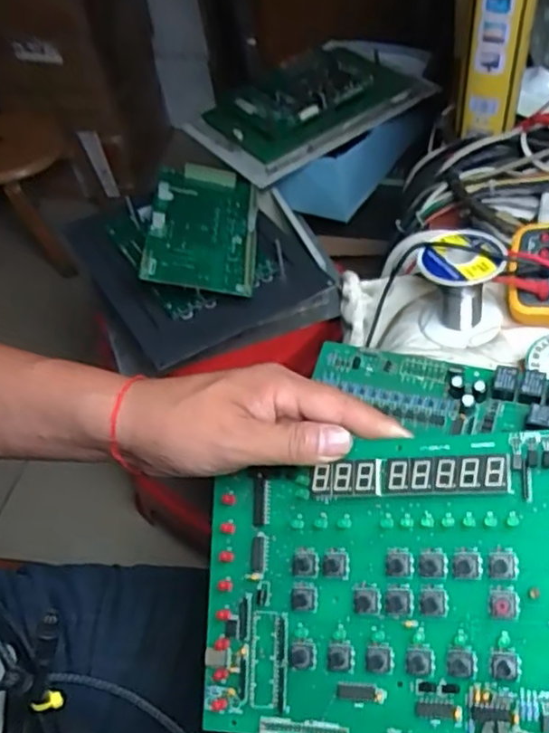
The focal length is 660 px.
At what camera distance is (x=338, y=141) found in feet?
2.939

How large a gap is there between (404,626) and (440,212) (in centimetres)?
43.3

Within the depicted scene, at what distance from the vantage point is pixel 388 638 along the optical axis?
1.072 feet

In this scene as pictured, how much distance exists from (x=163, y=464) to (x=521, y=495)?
0.191 m

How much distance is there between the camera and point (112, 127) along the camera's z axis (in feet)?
5.534

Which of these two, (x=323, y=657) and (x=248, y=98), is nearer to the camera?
(x=323, y=657)

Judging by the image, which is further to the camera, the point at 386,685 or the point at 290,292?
the point at 290,292

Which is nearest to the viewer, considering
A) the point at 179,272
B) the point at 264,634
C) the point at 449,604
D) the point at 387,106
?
the point at 449,604

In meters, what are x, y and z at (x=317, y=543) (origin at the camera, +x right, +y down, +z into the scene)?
(0.026, 0.100, 0.359)

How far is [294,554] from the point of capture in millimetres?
360

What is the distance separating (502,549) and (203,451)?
0.162m

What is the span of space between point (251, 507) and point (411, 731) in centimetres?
14.9

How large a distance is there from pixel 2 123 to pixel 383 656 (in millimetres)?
1557

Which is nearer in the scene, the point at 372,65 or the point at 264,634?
the point at 264,634

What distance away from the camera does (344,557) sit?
0.349 m

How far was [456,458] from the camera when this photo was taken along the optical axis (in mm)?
331

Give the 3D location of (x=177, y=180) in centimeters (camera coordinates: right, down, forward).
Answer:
(-10.6, -21.2, 84.1)

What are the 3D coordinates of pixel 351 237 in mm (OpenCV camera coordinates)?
(121, -183, 1002)

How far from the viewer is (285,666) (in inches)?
13.65

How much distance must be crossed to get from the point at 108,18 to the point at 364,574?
155.2 centimetres

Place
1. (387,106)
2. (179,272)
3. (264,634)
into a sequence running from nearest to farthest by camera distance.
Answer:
(264,634) → (179,272) → (387,106)

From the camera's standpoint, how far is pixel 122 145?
1.715 m

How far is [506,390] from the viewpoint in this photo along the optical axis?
42.2 centimetres
